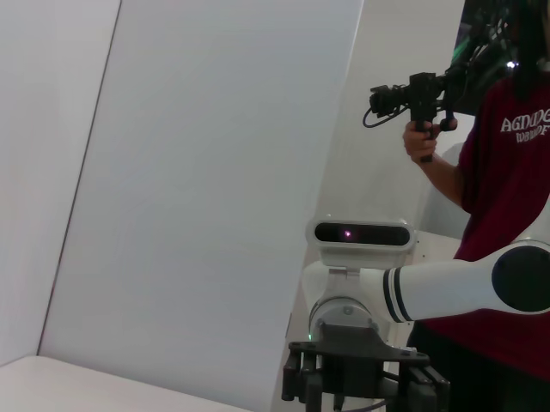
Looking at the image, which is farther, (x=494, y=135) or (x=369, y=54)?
(x=369, y=54)

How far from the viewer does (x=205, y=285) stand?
2.853ft

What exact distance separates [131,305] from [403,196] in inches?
49.16

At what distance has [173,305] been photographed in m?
0.87

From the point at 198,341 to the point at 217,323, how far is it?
4.3cm

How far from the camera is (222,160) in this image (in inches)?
34.62

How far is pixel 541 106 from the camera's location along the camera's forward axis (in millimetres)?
1027

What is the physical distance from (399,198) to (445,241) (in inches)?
8.54

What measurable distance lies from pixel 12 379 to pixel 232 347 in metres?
0.32

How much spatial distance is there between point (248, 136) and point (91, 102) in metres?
0.27

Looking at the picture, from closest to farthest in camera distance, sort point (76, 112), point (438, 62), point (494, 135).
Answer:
point (76, 112)
point (494, 135)
point (438, 62)

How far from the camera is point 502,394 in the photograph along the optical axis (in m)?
0.94

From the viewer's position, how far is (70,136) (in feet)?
2.76

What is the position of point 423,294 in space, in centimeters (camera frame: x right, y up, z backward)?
(16.9, -9.5, -57.9)

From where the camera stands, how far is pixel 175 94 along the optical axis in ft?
2.92

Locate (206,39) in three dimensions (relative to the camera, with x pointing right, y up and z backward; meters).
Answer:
(-0.106, 0.286, -0.891)

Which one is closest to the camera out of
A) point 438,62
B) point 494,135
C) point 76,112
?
point 76,112

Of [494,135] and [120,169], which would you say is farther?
[494,135]

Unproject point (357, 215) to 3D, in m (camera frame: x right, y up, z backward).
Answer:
(0.317, -0.024, -1.894)

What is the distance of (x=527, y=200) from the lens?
3.299ft

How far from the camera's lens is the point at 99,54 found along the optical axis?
0.88 meters

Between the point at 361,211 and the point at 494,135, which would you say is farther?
the point at 361,211

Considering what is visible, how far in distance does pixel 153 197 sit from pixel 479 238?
662 millimetres
